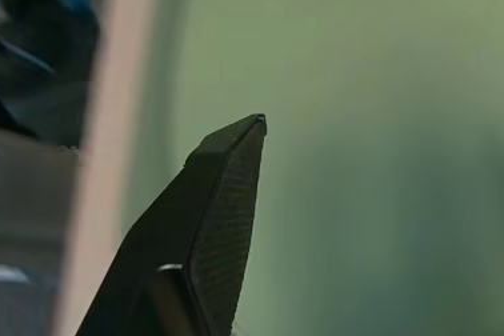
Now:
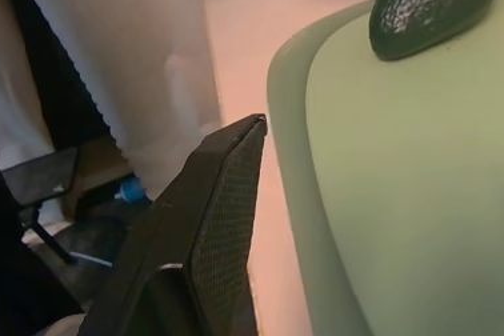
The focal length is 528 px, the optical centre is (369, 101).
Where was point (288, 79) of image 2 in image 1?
out of view
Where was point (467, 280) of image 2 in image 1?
[265, 166]
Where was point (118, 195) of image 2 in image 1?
[61, 0]
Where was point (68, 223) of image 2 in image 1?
[6, 15]
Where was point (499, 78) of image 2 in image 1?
out of view
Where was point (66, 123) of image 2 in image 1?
out of view
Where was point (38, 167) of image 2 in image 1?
out of view
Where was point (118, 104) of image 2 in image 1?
out of view
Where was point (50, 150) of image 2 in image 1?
out of view
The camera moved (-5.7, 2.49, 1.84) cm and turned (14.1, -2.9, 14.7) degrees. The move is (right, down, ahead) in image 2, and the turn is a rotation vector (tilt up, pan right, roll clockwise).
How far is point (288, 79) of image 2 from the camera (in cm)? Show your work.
Match in image 1: out of view, so can't triangulate
Estimated depth ~ 32.4 cm
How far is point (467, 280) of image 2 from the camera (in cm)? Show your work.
Match in image 1: (265, 166)
Lens distortion: small
With the camera's turn undone = (265, 166) rotated by (-14.1, 2.9, -14.7) degrees = (324, 325)
Shift in x = 324 - 467 = -143 px
Pixels from centre = 324 - 369 = -45 px
Depth = (focal length * move right - pixels from centre * move ahead) / shift = (528 * (-5.7) - (-45) * 1.84) / (-143) = (-3009.6 - (-82.8)) / (-143) = -2926.8 / (-143) = 20.5 cm
